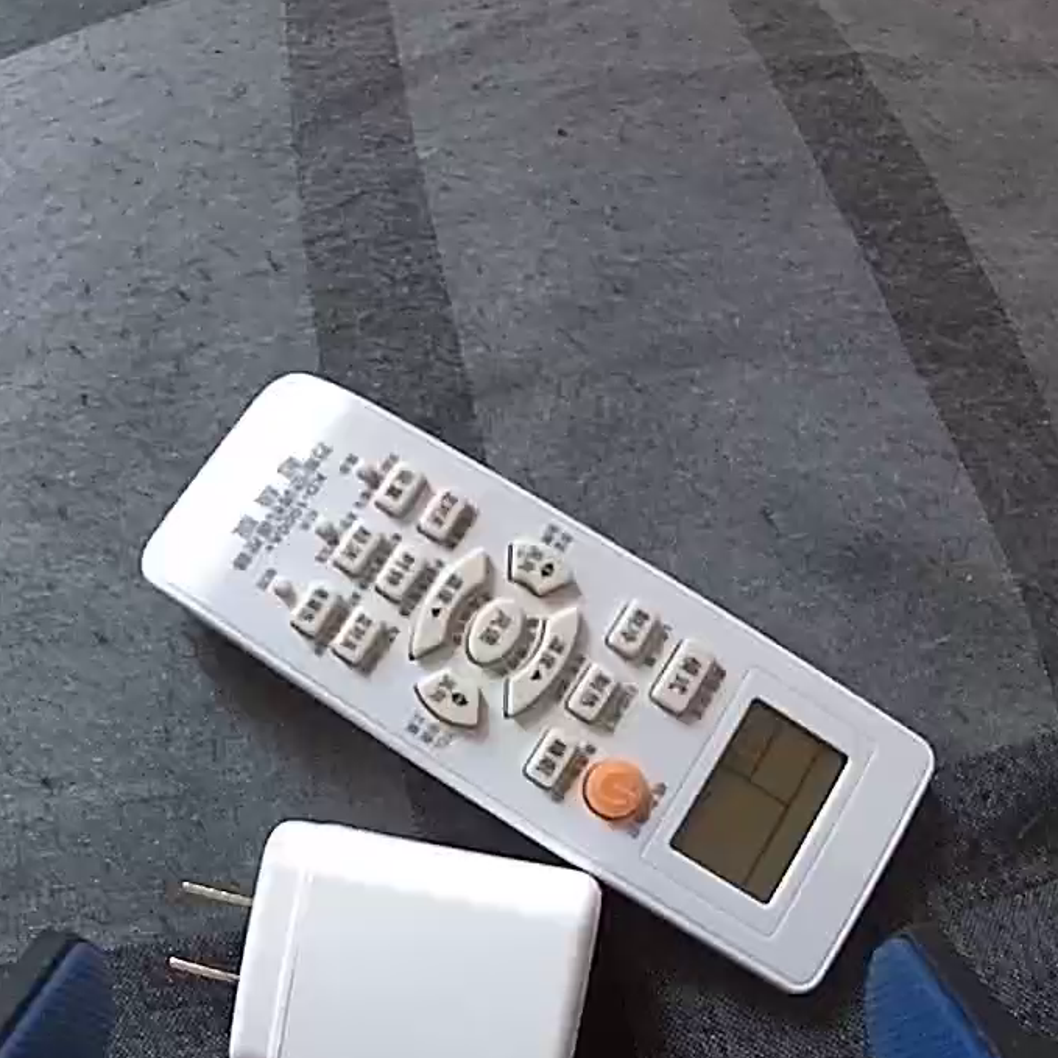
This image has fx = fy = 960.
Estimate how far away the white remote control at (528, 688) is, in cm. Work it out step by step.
Physical size ~ 4.6 cm
Edge pixels: (463, 793), (618, 547)
Apparent size = sqrt((618 - 463)**2 + (793 - 547)**2) = 291 px
Depth = focal length * physical size / apparent size = 960 * 4.6 / 291 = 15.2 cm
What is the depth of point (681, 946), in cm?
14.9
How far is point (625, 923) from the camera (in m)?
0.15
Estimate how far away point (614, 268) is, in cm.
18.1
